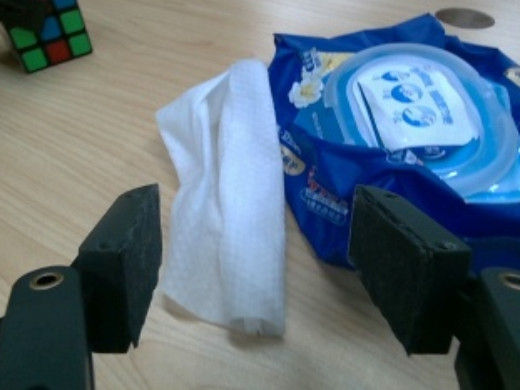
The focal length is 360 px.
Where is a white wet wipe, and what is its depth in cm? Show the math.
Location: (233, 196)
Edges: (175, 200), (284, 196)
Size in the image = √((284 − 175)² + (200 − 196)²) = 109 px
True size ≈ 5.0 cm
Distance from the camera = focal length × true size / size in the image = 360 × 5.0 / 109 = 16.5 cm
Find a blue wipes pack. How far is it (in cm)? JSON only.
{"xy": [415, 121], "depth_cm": 16.7}
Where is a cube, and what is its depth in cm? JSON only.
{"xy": [49, 30], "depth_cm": 27.4}
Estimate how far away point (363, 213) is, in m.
0.091
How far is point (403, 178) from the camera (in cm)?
12.2
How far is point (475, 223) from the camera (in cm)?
11.7
